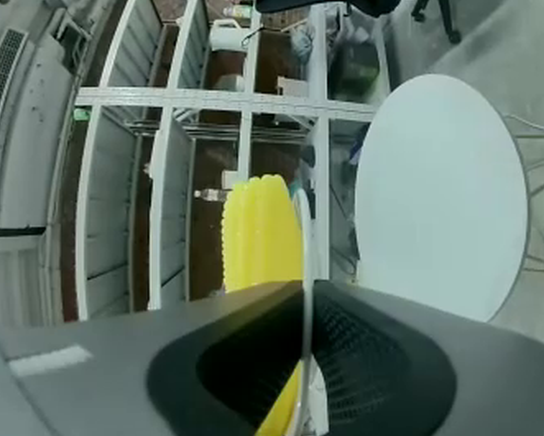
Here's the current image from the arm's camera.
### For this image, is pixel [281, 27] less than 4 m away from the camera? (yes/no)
Yes.

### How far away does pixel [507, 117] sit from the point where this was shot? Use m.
0.633

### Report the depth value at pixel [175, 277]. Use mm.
1567

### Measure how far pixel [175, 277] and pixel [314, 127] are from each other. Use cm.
125.1

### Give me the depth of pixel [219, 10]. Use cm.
170.4

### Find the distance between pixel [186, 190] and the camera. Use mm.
1763

